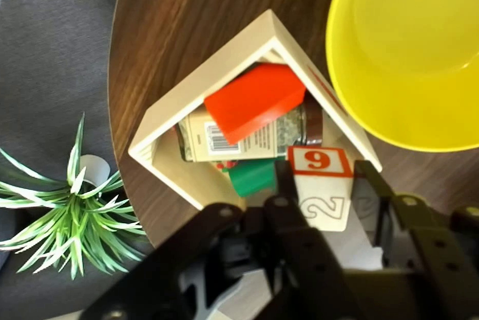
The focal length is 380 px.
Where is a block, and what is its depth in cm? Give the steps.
Location: (256, 99)
Edges: (216, 123), (295, 74)
Size in pixels = √((295 - 216)² + (123 - 74)²) = 93 px
Real size ≈ 5.9 cm
Depth = focal length × real size / size in pixels = 380 × 5.9 / 93 = 24.1 cm
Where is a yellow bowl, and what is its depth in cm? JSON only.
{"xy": [452, 31], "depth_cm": 27.9}
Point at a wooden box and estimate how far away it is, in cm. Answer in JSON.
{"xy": [265, 43], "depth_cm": 22.2}
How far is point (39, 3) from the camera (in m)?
0.871
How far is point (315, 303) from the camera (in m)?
0.074
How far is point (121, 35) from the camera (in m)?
0.281
